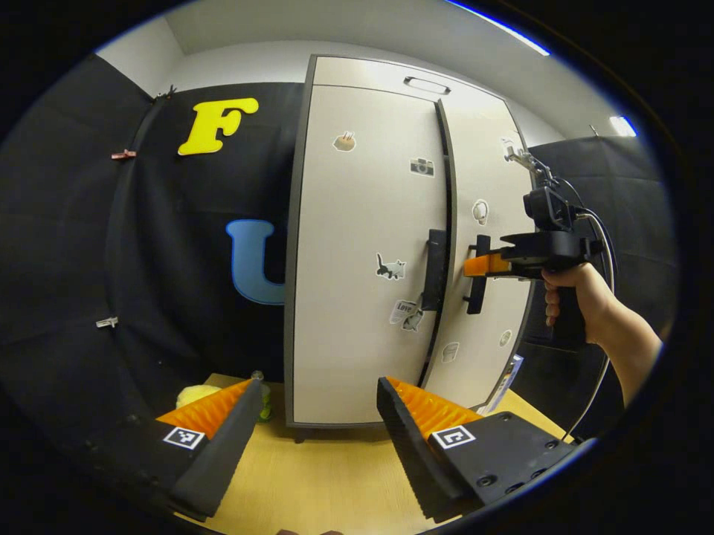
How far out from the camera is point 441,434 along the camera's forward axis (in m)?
0.07

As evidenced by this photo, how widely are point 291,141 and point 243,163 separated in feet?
0.62

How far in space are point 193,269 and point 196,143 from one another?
526mm

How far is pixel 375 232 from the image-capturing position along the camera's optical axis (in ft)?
1.23

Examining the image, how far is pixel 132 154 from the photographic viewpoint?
18.78 inches

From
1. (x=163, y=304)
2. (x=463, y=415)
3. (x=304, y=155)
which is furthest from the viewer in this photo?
(x=163, y=304)

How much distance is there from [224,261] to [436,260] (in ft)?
2.08

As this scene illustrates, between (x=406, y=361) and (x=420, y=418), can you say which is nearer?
(x=420, y=418)

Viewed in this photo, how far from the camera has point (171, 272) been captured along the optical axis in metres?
0.62

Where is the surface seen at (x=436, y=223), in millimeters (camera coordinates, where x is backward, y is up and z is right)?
(-390, 85, 140)

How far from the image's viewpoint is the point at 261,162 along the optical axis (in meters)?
0.68

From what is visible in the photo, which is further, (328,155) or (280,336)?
(280,336)

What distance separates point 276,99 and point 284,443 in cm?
128.7

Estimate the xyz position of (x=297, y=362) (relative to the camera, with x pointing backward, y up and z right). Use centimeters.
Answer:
(-38.5, -19.5, -10.2)

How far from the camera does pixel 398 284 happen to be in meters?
0.39

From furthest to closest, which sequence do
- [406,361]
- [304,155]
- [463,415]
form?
[406,361]
[304,155]
[463,415]

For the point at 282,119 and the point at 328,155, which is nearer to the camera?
the point at 328,155

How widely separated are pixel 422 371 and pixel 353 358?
0.15 m

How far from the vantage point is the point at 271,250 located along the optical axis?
2.335 ft

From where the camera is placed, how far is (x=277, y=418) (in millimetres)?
524

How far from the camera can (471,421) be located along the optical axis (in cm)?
7.7

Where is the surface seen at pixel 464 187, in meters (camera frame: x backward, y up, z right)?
(-0.383, 0.162, 0.202)

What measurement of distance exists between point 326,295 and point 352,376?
0.19m
